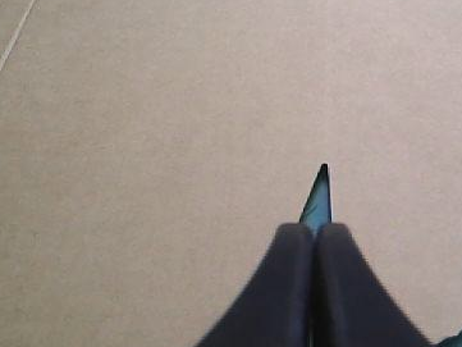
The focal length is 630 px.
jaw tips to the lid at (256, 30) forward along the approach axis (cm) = 26.5
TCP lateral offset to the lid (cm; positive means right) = -3.2
